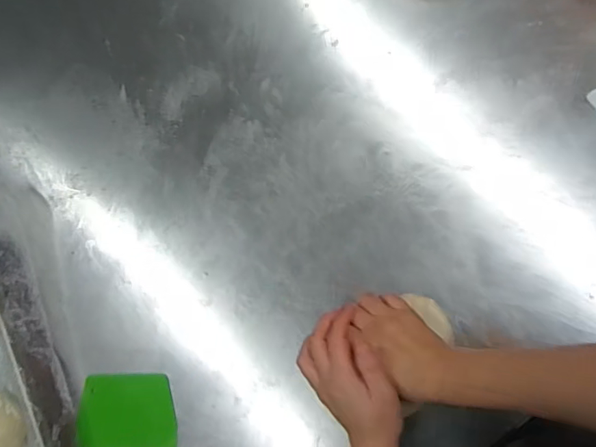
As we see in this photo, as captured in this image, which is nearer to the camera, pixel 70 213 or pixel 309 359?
pixel 309 359

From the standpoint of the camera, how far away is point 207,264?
2.058 ft

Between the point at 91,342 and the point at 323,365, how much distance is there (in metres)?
0.336

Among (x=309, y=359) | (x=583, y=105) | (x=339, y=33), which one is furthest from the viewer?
(x=339, y=33)

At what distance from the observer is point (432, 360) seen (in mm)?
460

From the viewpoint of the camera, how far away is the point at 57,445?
0.596 meters

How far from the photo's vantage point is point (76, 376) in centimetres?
63.6

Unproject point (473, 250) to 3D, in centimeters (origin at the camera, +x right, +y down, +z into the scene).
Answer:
(20.1, 3.2, 56.7)

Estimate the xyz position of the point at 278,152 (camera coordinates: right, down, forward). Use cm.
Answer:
(-2.4, -8.7, 63.3)

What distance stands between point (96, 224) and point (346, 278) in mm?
335

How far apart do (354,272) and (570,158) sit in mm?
280

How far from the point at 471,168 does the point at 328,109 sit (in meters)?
0.187

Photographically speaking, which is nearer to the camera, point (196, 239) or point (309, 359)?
point (309, 359)

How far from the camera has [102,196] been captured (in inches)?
26.49

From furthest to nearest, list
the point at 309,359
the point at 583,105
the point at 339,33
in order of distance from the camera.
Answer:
the point at 339,33 > the point at 583,105 > the point at 309,359

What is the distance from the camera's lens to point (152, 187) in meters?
0.662

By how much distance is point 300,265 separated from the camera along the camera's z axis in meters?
0.609

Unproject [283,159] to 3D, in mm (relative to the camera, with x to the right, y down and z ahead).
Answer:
(-18, -79, 631)

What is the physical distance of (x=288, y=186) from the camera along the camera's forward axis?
2.056 feet

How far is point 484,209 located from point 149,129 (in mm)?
438

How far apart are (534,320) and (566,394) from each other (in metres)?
0.171

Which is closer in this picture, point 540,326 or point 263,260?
point 540,326

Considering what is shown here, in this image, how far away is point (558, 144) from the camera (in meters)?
0.579
